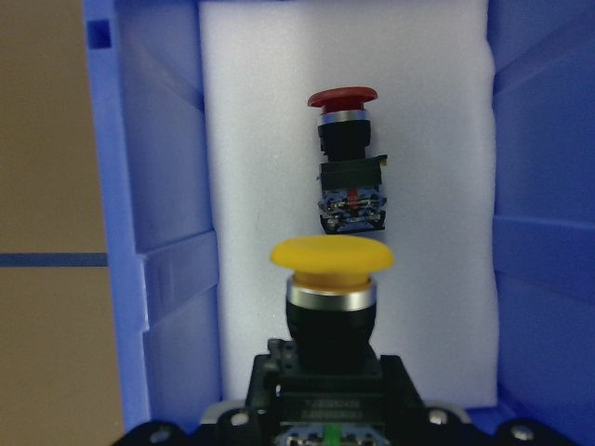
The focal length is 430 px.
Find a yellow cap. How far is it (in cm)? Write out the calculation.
Location: (327, 262)
Endpoints: (273, 262), (392, 262)
Size in pixels = 392 - 273 = 119 px
Real size: about 4.2 cm
Distance from the camera = focal length * real size / size in pixels = 430 * 4.2 / 119 = 15.2 cm
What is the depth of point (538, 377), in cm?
22.6
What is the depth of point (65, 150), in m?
0.281
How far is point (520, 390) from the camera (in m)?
0.244
